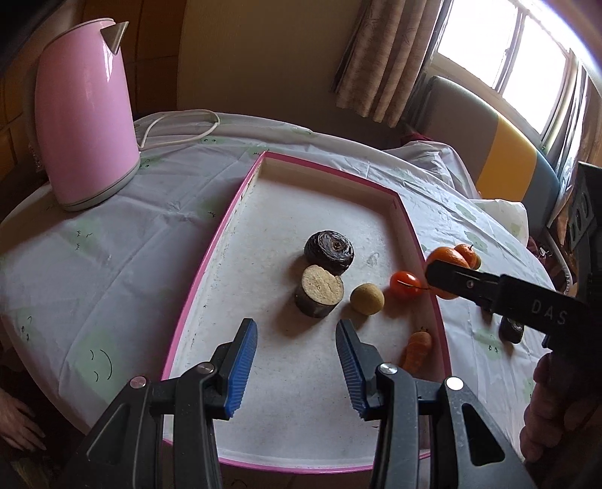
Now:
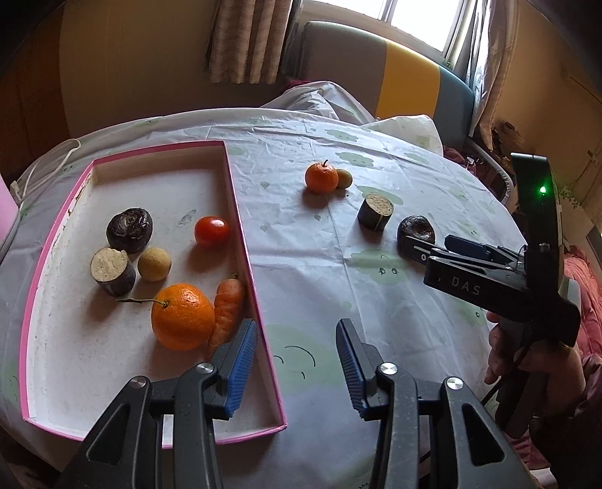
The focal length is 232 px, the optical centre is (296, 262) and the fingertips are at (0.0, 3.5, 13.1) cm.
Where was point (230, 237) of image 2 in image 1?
[419, 295]
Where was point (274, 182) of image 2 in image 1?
[429, 247]
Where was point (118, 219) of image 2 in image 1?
[323, 238]
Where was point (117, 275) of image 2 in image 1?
[336, 301]
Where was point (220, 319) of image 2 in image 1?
[415, 363]
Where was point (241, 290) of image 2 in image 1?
[431, 343]
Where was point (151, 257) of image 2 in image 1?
[371, 295]
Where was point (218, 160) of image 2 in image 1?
[388, 208]
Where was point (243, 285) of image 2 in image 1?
[431, 339]
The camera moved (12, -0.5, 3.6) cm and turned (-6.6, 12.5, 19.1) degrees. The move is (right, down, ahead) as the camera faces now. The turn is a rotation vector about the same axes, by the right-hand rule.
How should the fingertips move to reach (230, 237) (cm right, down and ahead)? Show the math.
Match in image 1: (419, 295)
Lens distortion: too large to triangulate
Depth ≈ 17.5 cm
Right of the camera ≈ -5.1 cm
Down from the camera ≈ -2.0 cm
From the fingertips = (right, down, depth) - fingertips = (-5.1, -2.0, 17.5) - (0.0, 3.5, 13.1) = (-5.1, -5.5, 4.4) cm
Would closing now pinch that exact spot? no
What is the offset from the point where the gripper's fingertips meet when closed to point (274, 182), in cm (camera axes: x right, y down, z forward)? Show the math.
Match in image 1: (429, 247)
Lens distortion: too large to triangulate
Depth ≈ 26.0 cm
Right of the camera ≈ -2.5 cm
Down from the camera ≈ -9.5 cm
From the fingertips = (right, down, depth) - fingertips = (-2.5, -9.5, 26.0) - (0.0, 3.5, 13.1) = (-2.5, -13.0, 12.9) cm
Would closing now pinch that exact spot? no
